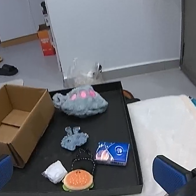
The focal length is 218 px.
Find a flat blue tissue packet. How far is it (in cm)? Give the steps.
Location: (113, 153)
Edge pixels: (96, 152), (128, 154)
Apparent span = √((128 − 96)² + (154 − 152)²) = 32 px
True span ≈ 7.2 cm
Distance = focal length × true span / apparent span = 218 × 7.2 / 32 = 49.1 cm
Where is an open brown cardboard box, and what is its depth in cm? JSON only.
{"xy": [11, 123], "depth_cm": 61.4}
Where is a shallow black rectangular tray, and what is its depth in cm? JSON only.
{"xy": [132, 145], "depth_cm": 49.6}
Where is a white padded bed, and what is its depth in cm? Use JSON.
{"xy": [164, 124], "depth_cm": 50.9}
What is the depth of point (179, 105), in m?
0.555
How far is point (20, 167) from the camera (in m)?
0.490
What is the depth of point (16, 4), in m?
2.298
